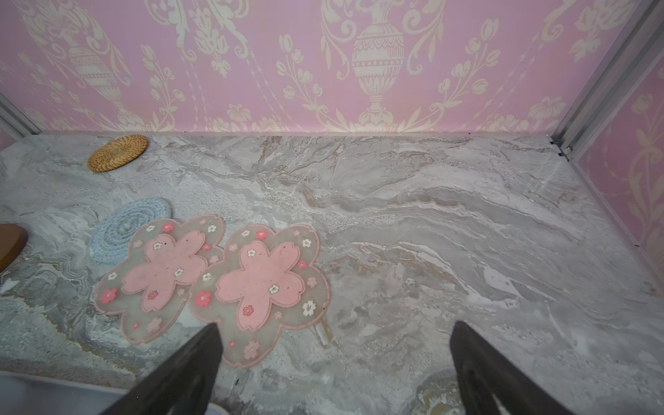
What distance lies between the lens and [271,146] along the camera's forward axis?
437 mm

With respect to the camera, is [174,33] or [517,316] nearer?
[517,316]

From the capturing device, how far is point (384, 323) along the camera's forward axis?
8.96 inches

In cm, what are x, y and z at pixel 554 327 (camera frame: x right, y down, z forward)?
(20.1, 10.7, 21.2)

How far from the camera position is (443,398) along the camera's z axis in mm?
189

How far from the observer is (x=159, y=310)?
0.256 m

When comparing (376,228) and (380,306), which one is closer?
(380,306)

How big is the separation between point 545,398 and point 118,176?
583 millimetres

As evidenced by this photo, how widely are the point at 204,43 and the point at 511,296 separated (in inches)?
21.49

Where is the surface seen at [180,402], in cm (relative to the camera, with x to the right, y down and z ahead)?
(-4.9, 6.0, 7.4)

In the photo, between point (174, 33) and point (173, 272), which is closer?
point (173, 272)

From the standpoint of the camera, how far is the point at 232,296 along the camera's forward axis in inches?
10.14

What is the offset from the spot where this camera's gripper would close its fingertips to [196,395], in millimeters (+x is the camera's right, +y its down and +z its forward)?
(-46, 12, -13)

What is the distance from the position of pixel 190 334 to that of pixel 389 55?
43.0cm

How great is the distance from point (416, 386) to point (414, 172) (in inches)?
9.92

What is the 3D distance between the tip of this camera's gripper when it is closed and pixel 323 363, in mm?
146

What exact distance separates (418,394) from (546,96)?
0.446m

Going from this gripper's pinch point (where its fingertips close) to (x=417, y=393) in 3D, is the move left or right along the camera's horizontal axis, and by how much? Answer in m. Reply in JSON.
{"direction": "right", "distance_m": 0.070}

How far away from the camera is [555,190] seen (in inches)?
12.21

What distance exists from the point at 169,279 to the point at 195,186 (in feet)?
0.514

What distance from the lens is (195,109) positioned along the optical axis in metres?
0.489

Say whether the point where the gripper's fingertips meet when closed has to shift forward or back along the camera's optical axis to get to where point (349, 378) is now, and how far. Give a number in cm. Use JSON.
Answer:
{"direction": "forward", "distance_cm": 10.8}

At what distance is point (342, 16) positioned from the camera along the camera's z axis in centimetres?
33.9

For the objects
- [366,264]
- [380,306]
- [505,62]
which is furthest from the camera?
[505,62]

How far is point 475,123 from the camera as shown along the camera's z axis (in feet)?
1.382

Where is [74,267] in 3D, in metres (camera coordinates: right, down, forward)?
(-0.340, 0.080, 0.306)

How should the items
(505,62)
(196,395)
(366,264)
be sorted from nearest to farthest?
1. (196,395)
2. (366,264)
3. (505,62)
